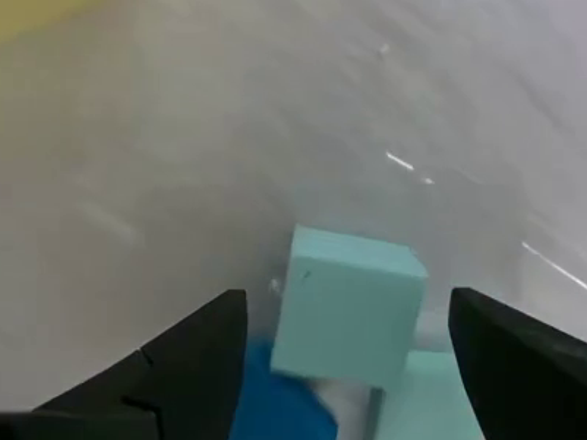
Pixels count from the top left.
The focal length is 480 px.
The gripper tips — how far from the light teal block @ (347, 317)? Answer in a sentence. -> It measures 0.4 centimetres.
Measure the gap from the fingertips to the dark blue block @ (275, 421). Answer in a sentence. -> I'd put it at 3.9 centimetres.
